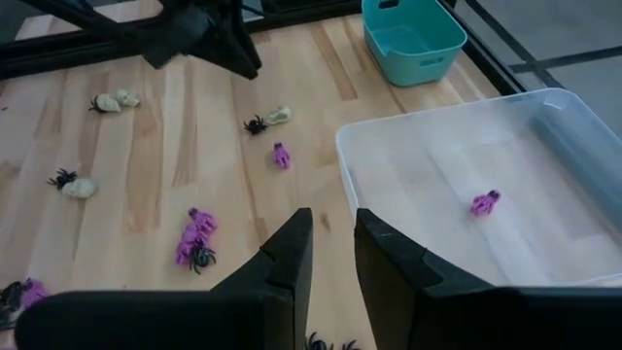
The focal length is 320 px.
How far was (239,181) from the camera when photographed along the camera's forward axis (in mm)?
363

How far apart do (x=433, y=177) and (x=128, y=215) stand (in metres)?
0.34

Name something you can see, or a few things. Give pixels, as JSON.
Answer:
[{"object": "clear bin", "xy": [466, 185]}]

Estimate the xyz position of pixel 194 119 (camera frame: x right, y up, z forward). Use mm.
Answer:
(-151, 76, 425)

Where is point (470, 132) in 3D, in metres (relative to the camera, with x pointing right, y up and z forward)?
(0.191, 0.050, 0.368)

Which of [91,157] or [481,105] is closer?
[481,105]

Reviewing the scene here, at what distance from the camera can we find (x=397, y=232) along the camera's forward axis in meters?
0.09

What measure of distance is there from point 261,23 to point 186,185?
12.38 inches

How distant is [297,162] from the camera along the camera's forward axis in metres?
0.37

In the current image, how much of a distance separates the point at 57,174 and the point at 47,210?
0.05m

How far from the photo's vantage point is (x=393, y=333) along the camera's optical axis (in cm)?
7.4

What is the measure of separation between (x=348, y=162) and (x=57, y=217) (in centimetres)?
33.2

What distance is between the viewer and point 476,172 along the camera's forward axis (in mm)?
349

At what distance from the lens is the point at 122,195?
0.36 metres

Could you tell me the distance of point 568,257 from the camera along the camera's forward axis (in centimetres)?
29.1

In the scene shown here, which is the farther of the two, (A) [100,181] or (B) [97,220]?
(A) [100,181]

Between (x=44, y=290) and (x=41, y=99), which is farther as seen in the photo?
(x=41, y=99)

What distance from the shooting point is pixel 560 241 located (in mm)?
300
